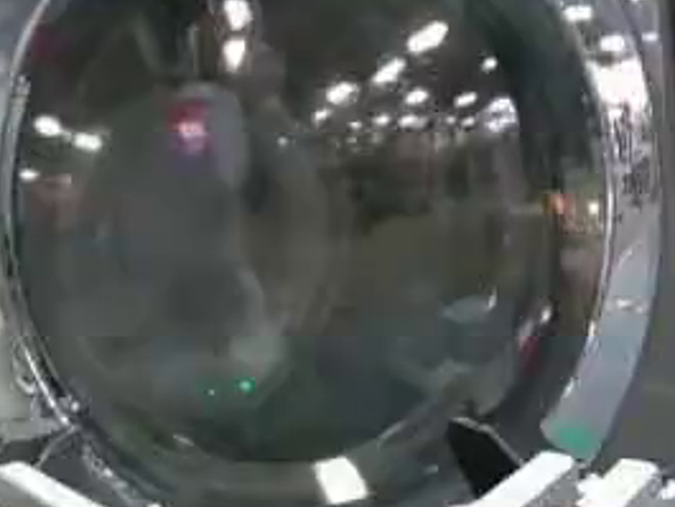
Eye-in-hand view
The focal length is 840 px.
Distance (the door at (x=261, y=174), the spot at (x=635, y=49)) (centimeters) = 28.3
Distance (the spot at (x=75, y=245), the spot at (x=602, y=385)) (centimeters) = 37.6
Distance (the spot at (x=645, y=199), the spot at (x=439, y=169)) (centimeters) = 14.8
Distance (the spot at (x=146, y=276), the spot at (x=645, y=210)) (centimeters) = 35.8
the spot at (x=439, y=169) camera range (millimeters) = 616
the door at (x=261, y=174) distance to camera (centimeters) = 55.5
